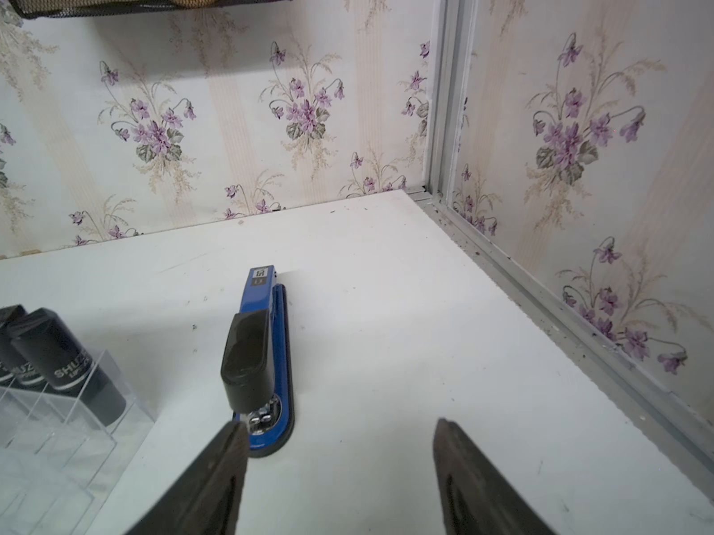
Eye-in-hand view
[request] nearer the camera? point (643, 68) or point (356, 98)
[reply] Point (643, 68).
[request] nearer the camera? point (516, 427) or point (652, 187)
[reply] Point (516, 427).
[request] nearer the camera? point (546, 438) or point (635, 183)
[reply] Point (546, 438).
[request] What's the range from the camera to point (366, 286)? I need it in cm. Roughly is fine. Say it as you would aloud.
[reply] Thirty-two centimetres.
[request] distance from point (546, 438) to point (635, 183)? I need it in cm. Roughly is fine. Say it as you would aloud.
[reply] Twenty-two centimetres.
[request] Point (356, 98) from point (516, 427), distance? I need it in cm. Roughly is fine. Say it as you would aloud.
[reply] Forty-four centimetres.
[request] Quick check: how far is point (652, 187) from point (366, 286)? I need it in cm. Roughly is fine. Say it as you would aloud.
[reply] Twenty-five centimetres.
